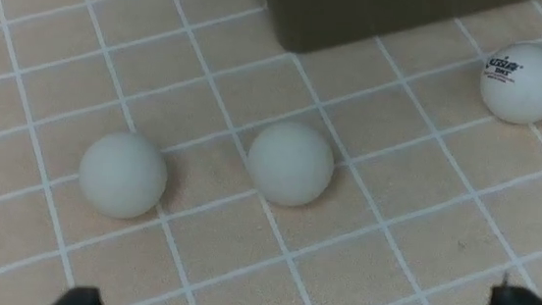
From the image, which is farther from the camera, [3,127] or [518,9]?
[518,9]

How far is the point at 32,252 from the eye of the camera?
40.2cm

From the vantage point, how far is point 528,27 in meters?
0.484

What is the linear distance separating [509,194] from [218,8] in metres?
0.192

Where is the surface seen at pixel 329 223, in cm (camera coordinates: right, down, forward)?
(2.7, 3.3, 41.0)

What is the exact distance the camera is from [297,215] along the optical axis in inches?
16.27

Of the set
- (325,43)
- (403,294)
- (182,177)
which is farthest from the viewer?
(325,43)

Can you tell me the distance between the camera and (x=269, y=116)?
1.473ft

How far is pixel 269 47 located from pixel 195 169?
0.089 meters

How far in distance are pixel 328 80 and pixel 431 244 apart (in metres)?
0.109

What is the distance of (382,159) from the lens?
432 millimetres

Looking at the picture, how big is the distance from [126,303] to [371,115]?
154 millimetres

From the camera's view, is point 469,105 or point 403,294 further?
point 469,105

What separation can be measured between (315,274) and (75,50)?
0.613ft

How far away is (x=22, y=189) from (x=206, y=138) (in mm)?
91

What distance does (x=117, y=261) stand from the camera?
399 mm

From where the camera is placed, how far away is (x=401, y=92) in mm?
457

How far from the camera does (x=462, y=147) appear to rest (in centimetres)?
43.5

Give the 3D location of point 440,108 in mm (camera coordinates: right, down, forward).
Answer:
(86, -23, 450)

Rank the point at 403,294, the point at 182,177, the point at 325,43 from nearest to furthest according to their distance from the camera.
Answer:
the point at 403,294, the point at 182,177, the point at 325,43

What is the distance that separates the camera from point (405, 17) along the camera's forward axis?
0.465 meters

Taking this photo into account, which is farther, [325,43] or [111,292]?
[325,43]

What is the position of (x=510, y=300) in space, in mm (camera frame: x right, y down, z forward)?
(30, 18, 111)
